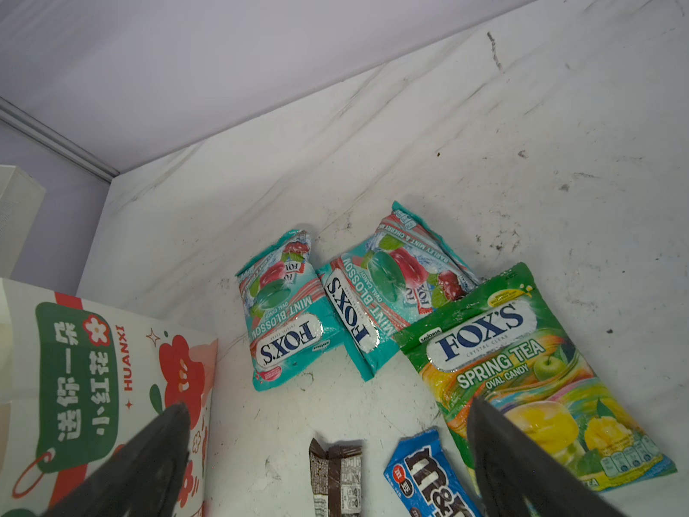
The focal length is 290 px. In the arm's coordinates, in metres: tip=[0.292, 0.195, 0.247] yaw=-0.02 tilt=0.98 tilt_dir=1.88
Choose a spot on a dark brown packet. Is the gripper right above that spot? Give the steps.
Dark brown packet: at (336, 464)
Spot straight below the gripper: (426, 401)
Gap right in the picture ≈ -0.089 m
Gap up in the picture ≈ -0.051 m
Picture right, in the arm's axes = (cos(yaw), sin(yaw)) = (cos(-0.02), sin(-0.02)) = (1.000, -0.020)
Picture up, in the arm's axes = (-sin(yaw), cos(yaw)) = (0.020, 1.000)
Move = gap right * picture right + gap up * picture up = -0.089 * (1.000, -0.020) + (-0.051) * (0.020, 1.000) = (-0.090, -0.049) m
Goal = tip + move = (0.292, 0.195) + (-0.090, -0.049) = (0.202, 0.146) m
Length of the move = sqrt((-0.090)^2 + (-0.049)^2) = 0.102 m
Lined up (within 0.02 m)? 0.102 >= 0.02, so no
